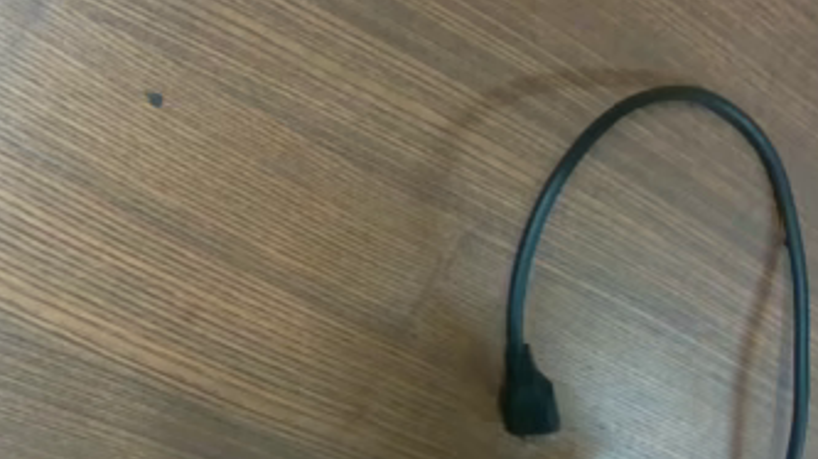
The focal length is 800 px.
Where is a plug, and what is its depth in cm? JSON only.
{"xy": [531, 420], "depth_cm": 32.2}
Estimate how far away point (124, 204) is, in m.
0.266
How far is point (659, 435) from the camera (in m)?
0.343
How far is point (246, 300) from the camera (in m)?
0.283
